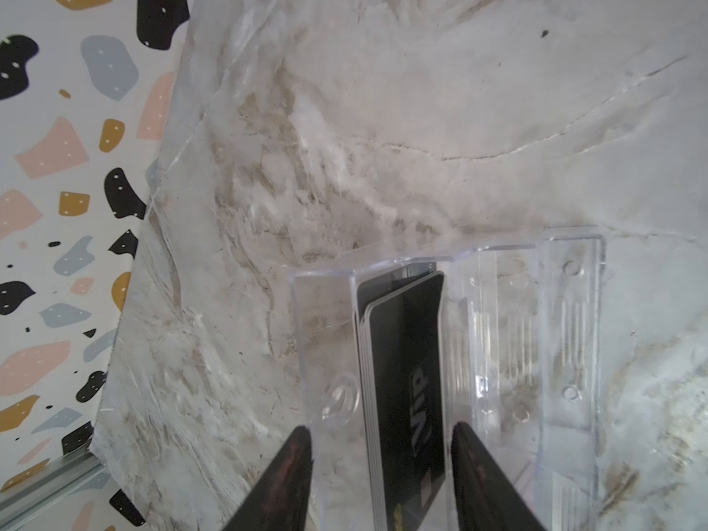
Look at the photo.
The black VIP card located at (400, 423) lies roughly 0.8 cm from the fingertips.
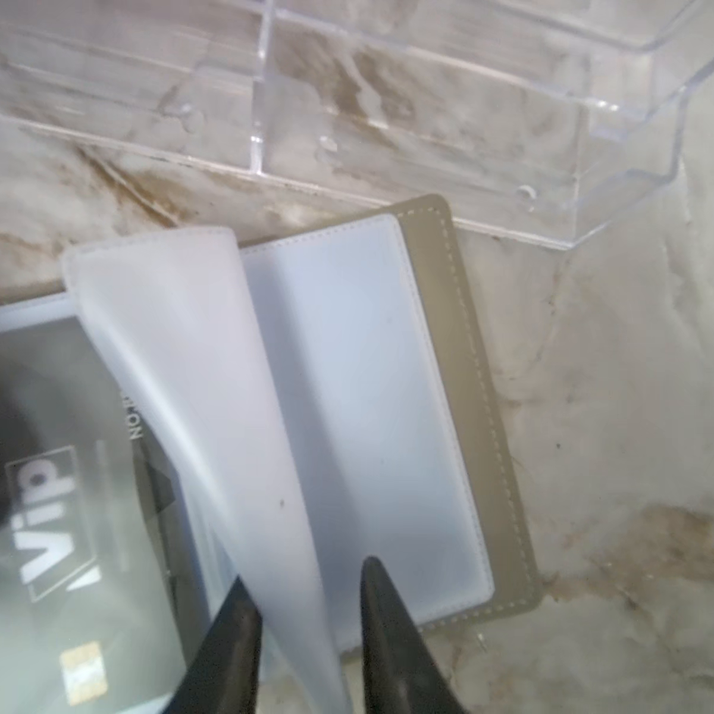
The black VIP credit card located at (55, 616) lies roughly 6.2 cm from the fingertips.
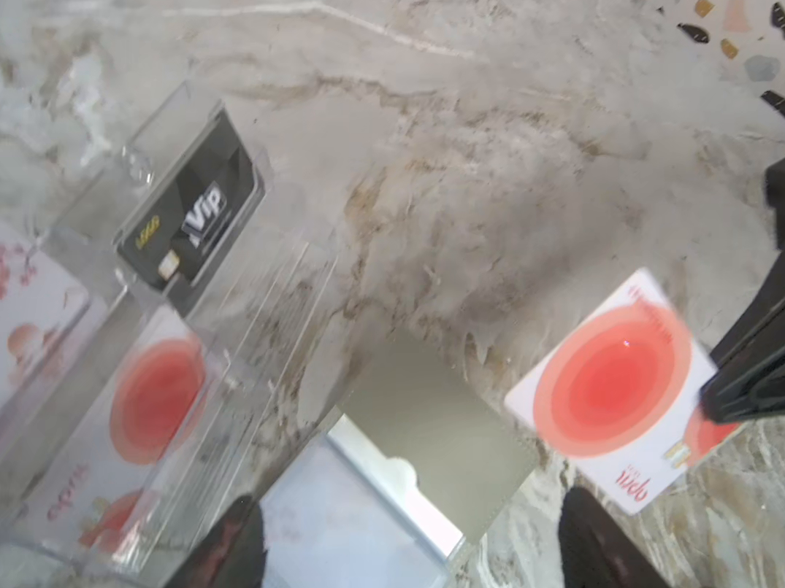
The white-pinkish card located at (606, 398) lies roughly 8.5 cm from the fingertips.
